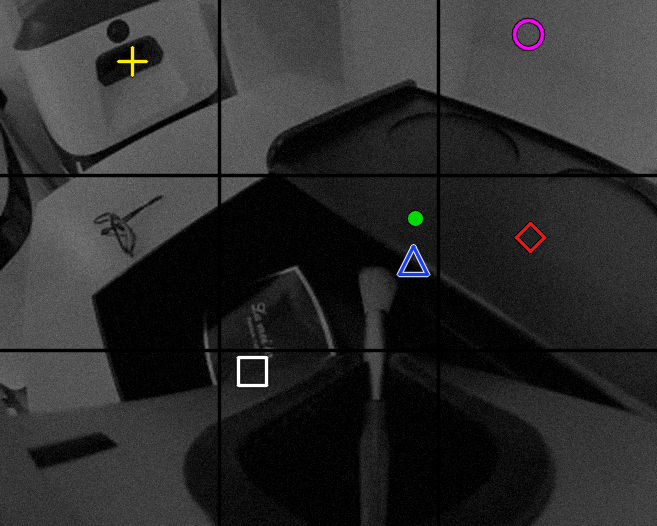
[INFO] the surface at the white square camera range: 134 millimetres
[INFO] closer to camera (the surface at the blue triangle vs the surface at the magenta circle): the surface at the blue triangle
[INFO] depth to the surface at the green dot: 119 millimetres
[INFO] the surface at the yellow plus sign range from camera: 529 millimetres
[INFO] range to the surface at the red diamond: 102 millimetres
